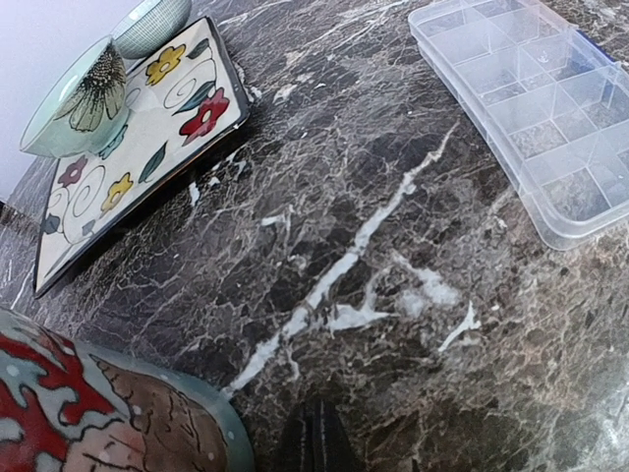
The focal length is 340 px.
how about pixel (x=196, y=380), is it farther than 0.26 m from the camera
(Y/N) N.
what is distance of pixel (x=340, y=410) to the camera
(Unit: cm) 9.7 cm.
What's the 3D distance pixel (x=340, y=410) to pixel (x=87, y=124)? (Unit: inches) 9.5 in.
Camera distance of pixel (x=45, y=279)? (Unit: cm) 19.2 cm.
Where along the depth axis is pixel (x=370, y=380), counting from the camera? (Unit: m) 0.098 m.
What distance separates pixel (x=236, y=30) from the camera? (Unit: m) 0.254 m.
